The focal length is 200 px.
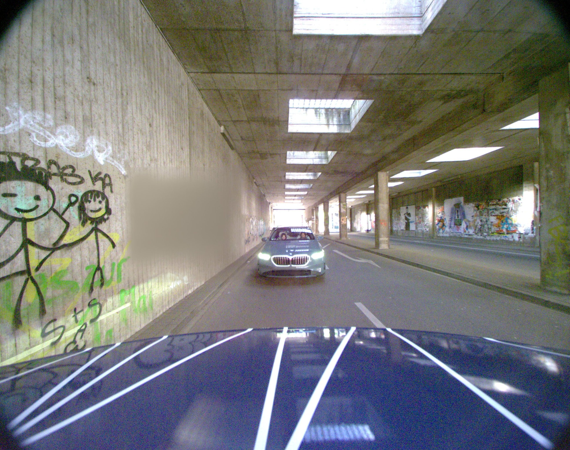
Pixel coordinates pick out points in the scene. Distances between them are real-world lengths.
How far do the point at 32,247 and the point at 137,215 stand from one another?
4.14 feet

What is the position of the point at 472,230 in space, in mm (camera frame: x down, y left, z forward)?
(243, -13194, 14173)

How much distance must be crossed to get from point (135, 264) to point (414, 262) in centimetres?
837

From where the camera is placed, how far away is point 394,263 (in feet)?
26.0

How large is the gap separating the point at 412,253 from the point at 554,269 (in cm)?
695

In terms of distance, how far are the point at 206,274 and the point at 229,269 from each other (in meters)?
2.07

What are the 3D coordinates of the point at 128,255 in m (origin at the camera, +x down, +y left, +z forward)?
(0.39, 2.16, 2.74)

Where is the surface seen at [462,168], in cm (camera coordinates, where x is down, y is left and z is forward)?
(-368, -1103, 1252)

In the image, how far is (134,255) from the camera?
285cm

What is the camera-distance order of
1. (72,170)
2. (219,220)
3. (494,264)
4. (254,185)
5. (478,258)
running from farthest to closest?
(254,185) > (478,258) > (494,264) > (219,220) > (72,170)

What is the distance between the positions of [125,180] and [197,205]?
2.24m

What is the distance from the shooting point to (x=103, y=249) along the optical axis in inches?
93.6

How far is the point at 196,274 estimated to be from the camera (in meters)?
4.79

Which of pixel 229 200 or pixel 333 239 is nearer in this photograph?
pixel 229 200

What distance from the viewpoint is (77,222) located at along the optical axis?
2077 millimetres

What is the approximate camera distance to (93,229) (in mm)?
2233

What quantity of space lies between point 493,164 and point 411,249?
711 centimetres

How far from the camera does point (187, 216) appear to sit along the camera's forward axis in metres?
4.41

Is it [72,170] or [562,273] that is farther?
[562,273]

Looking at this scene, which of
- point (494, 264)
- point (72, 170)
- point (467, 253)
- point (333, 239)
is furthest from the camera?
point (333, 239)

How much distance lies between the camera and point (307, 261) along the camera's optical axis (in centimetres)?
498

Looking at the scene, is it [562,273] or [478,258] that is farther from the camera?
[478,258]

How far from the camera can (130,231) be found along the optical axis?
2787mm
